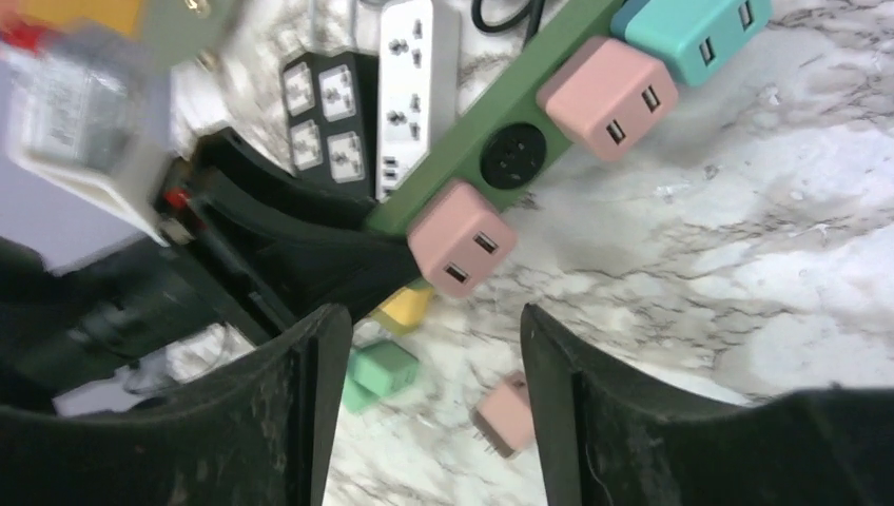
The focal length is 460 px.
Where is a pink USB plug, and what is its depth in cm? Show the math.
Position in the image: (461, 237)
Edges: (423, 275), (491, 206)
Apparent size = √((491 − 423)² + (275 − 206)²) = 97 px
Real size ≈ 4.1 cm
Depth = focal length × real size ÷ apparent size = 460 × 4.1 ÷ 97 = 19.4 cm
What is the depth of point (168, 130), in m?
0.63
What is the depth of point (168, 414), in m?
0.06
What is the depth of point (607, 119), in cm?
17.9
